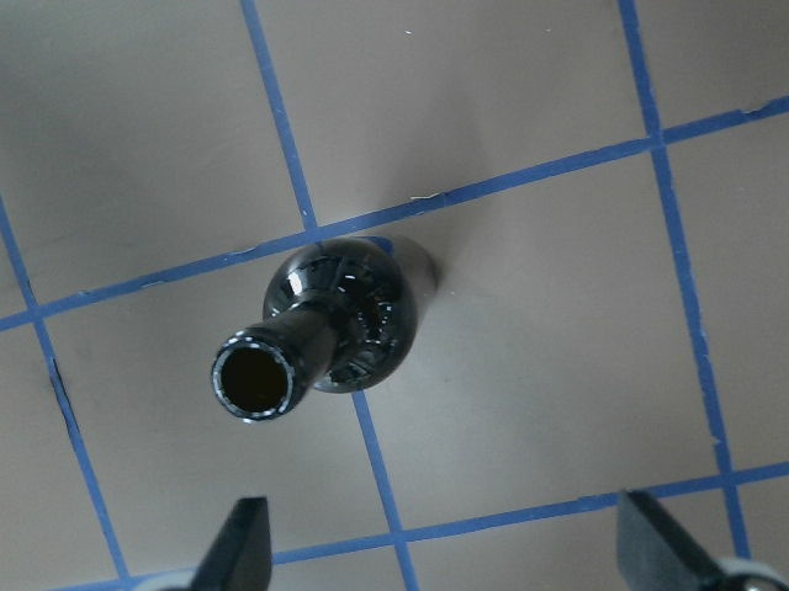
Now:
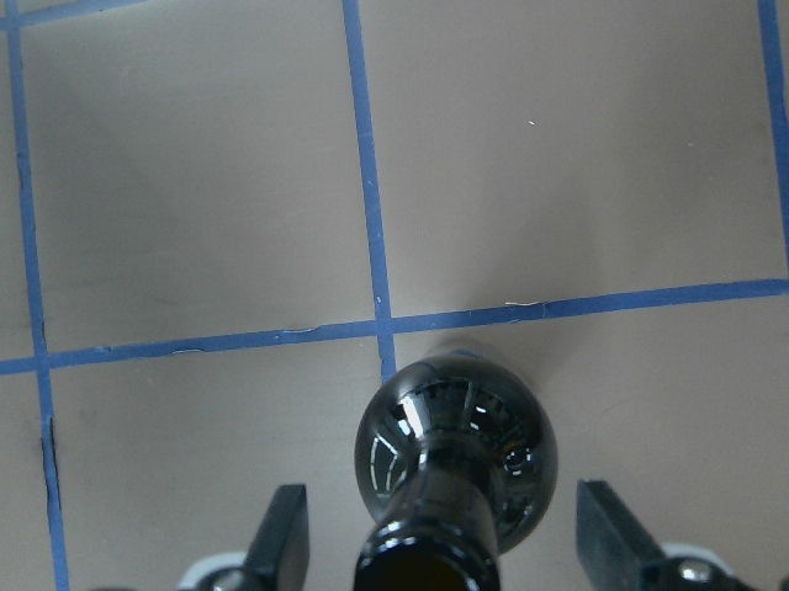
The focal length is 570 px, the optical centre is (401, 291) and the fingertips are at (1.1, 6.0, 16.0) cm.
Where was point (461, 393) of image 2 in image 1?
[336, 265]
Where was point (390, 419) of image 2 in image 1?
[281, 293]
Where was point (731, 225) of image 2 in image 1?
[593, 98]
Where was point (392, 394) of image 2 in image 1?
[284, 273]
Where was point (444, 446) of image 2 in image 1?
[313, 304]
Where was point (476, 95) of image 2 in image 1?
[356, 15]
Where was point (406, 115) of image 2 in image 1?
[298, 43]
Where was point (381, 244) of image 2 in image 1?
[298, 164]
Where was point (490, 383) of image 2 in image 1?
[362, 258]
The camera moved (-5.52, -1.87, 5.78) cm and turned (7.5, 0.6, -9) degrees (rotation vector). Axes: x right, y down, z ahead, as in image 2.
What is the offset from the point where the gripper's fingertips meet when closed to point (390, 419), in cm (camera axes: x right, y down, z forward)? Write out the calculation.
Match in image 1: (281, 293)
Lens distortion: small
Without the rotation = (281, 293) rotated by (-7.5, -0.6, 9) degrees = (269, 348)
Parallax in x = 269 − 390 = -121 px
Pixels from centre = 269 − 401 = -132 px
Depth = (focal length × move right − pixels from centre × move ahead) / parallax = (570 × (-5.52) − (-132) × 5.78) / (-121) = (-3146.4 − (-762.96)) / (-121) = -2383.44 / (-121) = 19.7 cm
Right of the camera = (x − centre x) × depth / focal length = (390 − 401) × 19.7 / 570 = -0.4 cm
Down from the camera = (y − centre y) × depth / focal length = (419 − 291) × 19.7 / 570 = 4.4 cm
From the fingertips = (right, down, depth) − fingertips = (-0.4, 4.4, 19.7) − (1.1, 6.0, 16.0) = (-1.5, -1.6, 3.7) cm
Would closing now pinch that exact spot? no
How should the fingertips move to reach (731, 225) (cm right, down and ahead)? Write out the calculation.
Match in image 1: (593, 98)
Lens distortion: small
Without the rotation = (593, 98) rotated by (-7.5, -0.6, 9) degrees = (602, 209)
Parallax in x = 602 − 731 = -129 px
Pixels from centre = 602 − 401 = 201 px
Depth = (focal length × move right − pixels from centre × move ahead) / parallax = (570 × (-5.52) − 201 × 5.78) / (-129) = (-3146.4 − 1161.78) / (-129) = -4308.18 / (-129) = 33.4 cm
Right of the camera = (x − centre x) × depth / focal length = (731 − 401) × 33.4 / 570 = 19.3 cm
Down from the camera = (y − centre y) × depth / focal length = (225 − 291) × 33.4 / 570 = -3.9 cm
From the fingertips = (right, down, depth) − fingertips = (19.3, -3.9, 33.4) − (1.1, 6.0, 16.0) = (18.2, -9.9, 17.4) cm
Would closing now pinch that exact spot? no
